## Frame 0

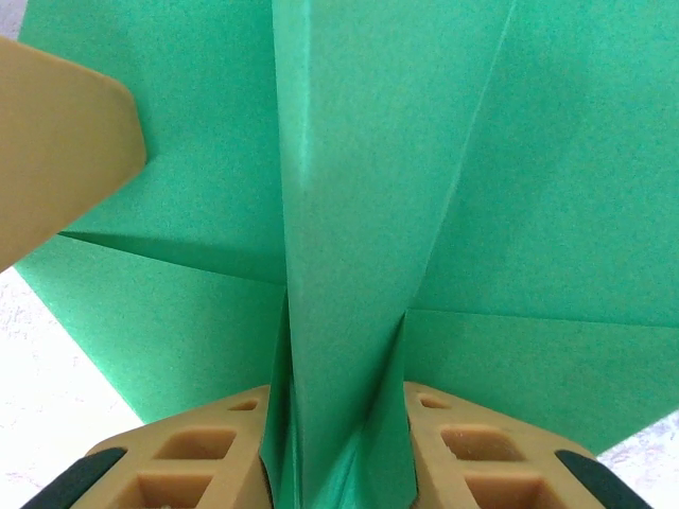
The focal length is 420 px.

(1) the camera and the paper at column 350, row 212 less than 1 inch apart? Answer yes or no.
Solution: No.
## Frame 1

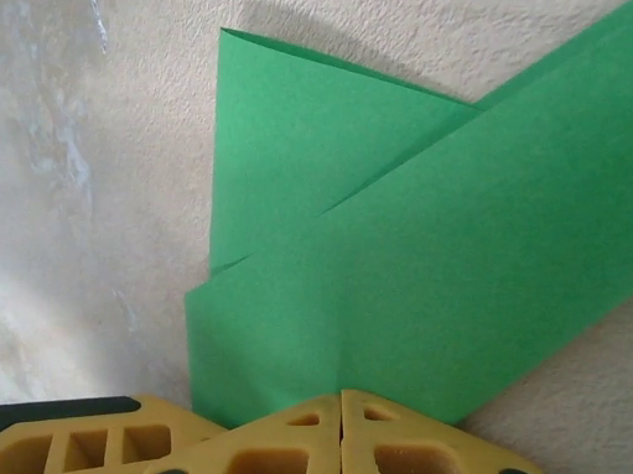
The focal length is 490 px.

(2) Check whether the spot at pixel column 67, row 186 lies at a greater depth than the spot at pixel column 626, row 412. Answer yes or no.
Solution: Yes.
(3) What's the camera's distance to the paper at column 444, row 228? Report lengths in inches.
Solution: From the viewpoint of this photo, the paper at column 444, row 228 is 2.6 inches away.
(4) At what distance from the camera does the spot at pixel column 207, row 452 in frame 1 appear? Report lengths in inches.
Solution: The z-distance from the camera to the spot at pixel column 207, row 452 in frame 1 is 2.7 inches.
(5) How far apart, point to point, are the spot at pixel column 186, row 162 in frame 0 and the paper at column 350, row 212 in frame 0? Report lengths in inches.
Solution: The 3D distance between the spot at pixel column 186, row 162 in frame 0 and the paper at column 350, row 212 in frame 0 comes to 1.8 inches.
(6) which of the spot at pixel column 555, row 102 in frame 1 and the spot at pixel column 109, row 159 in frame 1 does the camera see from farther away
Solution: Ranking the spot at pixel column 555, row 102 in frame 1 and the spot at pixel column 109, row 159 in frame 1 by depth, the farther comes out as the spot at pixel column 109, row 159 in frame 1.
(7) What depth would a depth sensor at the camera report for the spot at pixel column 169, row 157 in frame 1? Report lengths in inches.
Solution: The spot at pixel column 169, row 157 in frame 1 lies at roughly 4.3 inches from the camera.
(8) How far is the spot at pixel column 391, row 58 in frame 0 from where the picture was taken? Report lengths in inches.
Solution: The spot at pixel column 391, row 58 in frame 0 is at a depth of 2.4 inches.
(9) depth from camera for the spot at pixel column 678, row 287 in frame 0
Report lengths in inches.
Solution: The spot at pixel column 678, row 287 in frame 0 lies at roughly 3.1 inches from the camera.
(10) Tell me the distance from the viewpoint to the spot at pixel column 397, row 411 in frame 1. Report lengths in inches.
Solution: The depth of the spot at pixel column 397, row 411 in frame 1 is 3.2 inches.
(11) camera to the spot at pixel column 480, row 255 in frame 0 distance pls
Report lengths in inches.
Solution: The estimated depth of the spot at pixel column 480, row 255 in frame 0 from the camera is 3.4 inches.
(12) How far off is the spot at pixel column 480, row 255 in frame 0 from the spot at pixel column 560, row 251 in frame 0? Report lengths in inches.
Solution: Measured point to point, the spot at pixel column 560, row 251 in frame 0 and the spot at pixel column 480, row 255 in frame 0 are 0.6 inches apart.
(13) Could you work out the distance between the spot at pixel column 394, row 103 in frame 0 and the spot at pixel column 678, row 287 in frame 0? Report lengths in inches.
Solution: The distance of the spot at pixel column 394, row 103 in frame 0 from the spot at pixel column 678, row 287 in frame 0 is about 2.6 inches.
